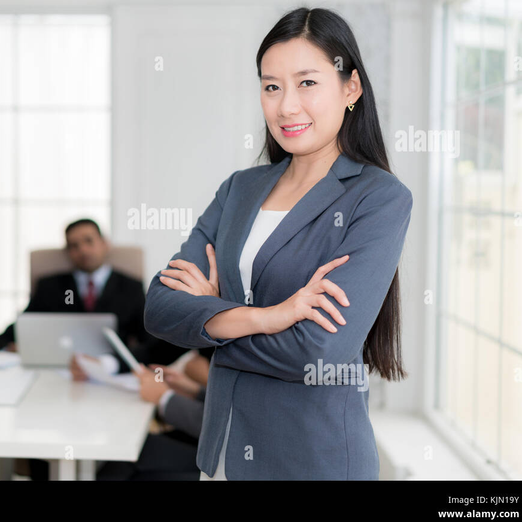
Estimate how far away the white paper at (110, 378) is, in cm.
220.7
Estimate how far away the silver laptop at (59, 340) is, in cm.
238.7
